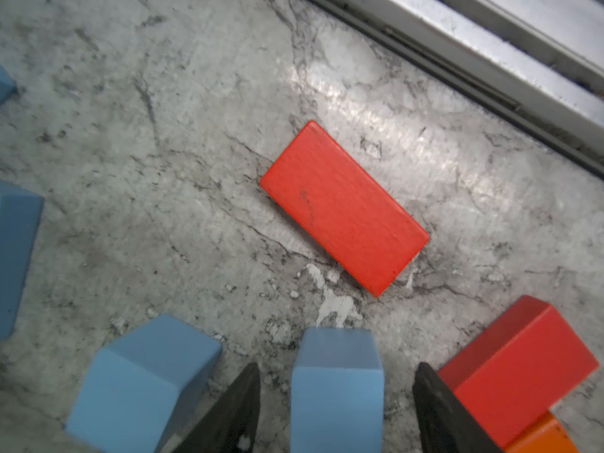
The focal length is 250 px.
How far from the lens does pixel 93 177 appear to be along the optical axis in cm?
11.5

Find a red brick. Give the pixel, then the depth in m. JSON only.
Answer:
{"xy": [519, 365], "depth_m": 0.081}

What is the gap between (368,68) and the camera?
0.10 m

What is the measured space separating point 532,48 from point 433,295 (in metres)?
0.10

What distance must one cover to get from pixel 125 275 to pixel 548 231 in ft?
0.57

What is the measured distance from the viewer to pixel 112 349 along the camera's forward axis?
8.6 centimetres

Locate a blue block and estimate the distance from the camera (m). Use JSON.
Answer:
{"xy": [338, 392], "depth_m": 0.076}

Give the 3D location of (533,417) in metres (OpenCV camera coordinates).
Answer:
(0.084, 0.065, 0.081)

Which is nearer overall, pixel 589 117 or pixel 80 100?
pixel 589 117

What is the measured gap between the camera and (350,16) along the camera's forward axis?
3.88 inches

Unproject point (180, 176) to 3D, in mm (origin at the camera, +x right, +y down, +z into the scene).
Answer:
(-48, -19, 110)

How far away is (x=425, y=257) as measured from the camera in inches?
3.84

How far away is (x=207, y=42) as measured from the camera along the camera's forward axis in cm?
10.7

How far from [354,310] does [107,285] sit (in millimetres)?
103

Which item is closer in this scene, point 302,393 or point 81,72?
point 302,393

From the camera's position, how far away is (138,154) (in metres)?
0.11

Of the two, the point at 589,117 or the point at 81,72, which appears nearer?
the point at 589,117

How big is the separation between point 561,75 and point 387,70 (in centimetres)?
7.3

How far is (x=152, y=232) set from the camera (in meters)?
0.11
